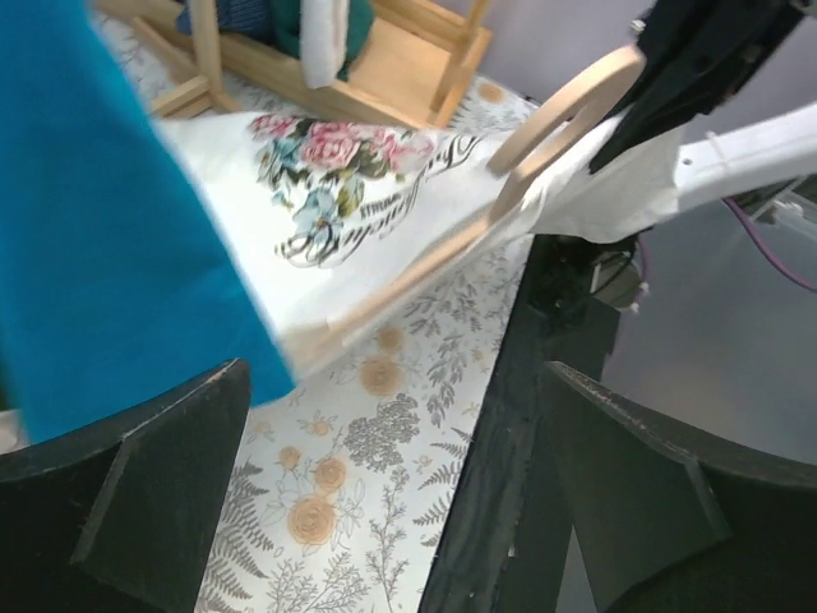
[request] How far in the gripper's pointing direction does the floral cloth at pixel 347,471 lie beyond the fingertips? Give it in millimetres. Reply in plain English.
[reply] The forward offset of the floral cloth at pixel 347,471 from the gripper's fingertips along the tool axis is 97 mm.
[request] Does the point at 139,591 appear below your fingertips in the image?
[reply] Yes.
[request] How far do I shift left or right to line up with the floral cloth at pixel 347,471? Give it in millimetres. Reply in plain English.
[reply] The lateral offset of the floral cloth at pixel 347,471 from the gripper fingertips is 45 mm left.
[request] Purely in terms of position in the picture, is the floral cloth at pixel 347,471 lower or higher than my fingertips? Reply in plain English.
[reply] The floral cloth at pixel 347,471 is lower in the picture.
